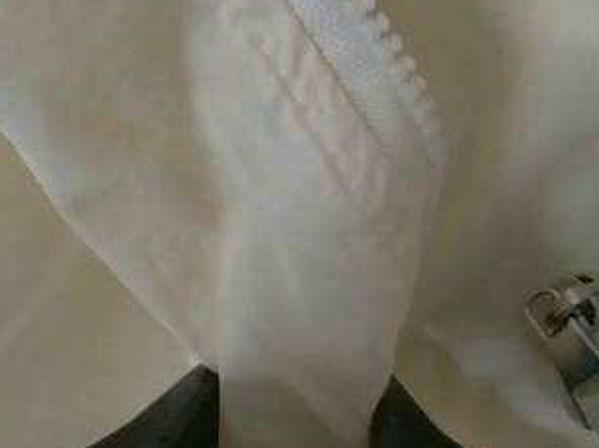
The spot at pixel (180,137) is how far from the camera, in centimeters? About 11.7 centimetres from the camera.
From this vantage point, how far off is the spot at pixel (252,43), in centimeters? Looks like 10.6 centimetres.
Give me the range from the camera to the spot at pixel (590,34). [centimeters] The spot at pixel (590,34) sits about 10.8 centimetres away.
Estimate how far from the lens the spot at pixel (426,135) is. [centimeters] Looks like 11.1 centimetres.
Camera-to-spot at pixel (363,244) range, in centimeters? Roughly 10.9 centimetres from the viewpoint.
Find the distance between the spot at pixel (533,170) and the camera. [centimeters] Around 11.9 centimetres.
